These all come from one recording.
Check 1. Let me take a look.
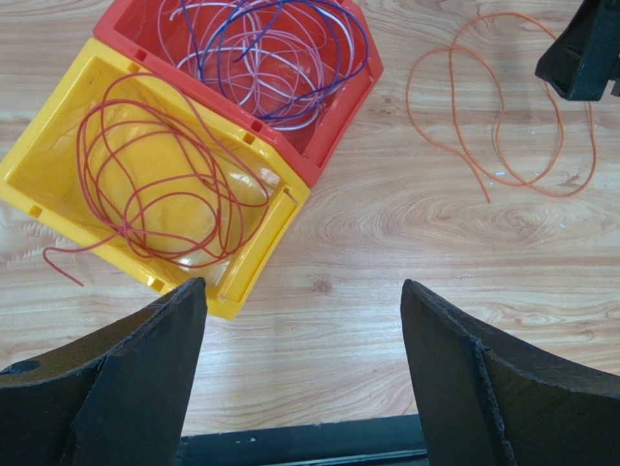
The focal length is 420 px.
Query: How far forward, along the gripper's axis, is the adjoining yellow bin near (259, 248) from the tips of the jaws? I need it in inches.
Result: 4.6 in
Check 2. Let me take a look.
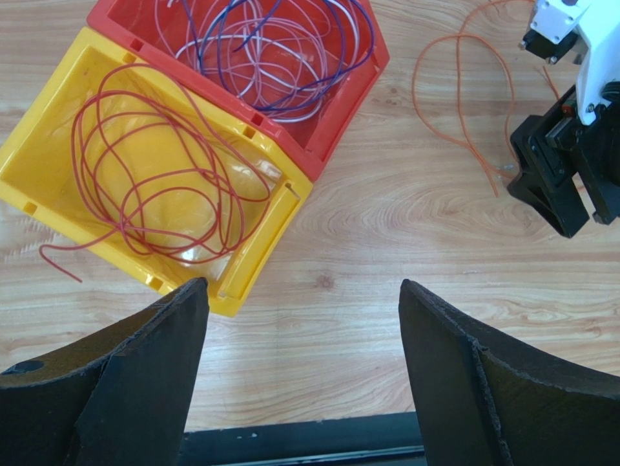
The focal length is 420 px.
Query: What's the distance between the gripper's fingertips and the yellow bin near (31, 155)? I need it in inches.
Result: 8.8 in
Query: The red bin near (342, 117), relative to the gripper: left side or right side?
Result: right
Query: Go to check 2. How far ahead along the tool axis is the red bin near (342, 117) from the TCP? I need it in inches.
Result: 7.9 in
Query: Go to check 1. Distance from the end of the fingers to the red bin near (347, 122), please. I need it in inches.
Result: 8.8 in
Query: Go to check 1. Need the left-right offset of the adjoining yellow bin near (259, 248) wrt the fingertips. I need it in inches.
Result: 1.4 in to the left
